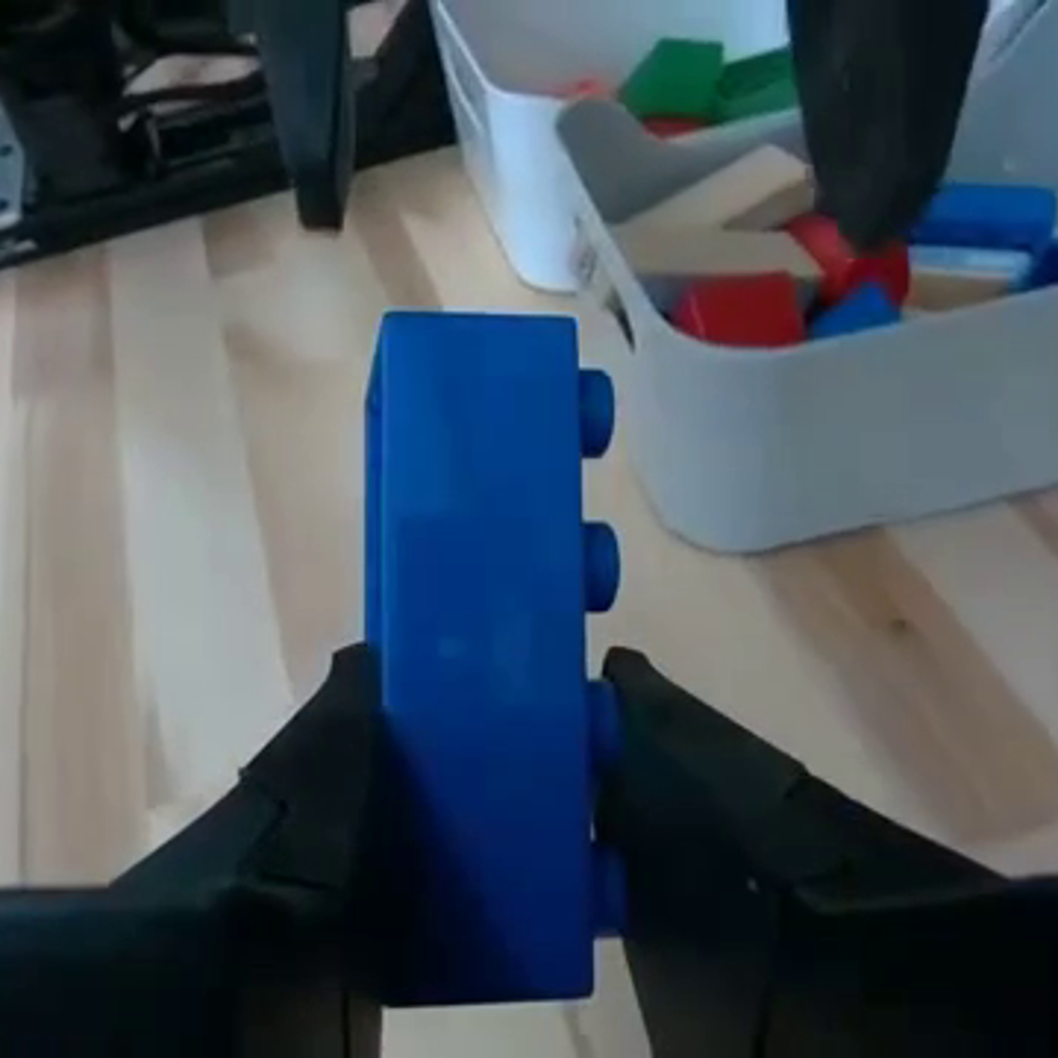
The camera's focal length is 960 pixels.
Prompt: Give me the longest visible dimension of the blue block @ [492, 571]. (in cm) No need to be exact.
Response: About 6 centimeters.

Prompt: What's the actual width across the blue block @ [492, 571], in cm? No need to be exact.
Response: About 2 centimeters.

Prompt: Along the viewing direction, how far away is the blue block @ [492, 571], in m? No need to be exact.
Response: About 0.09 meters.

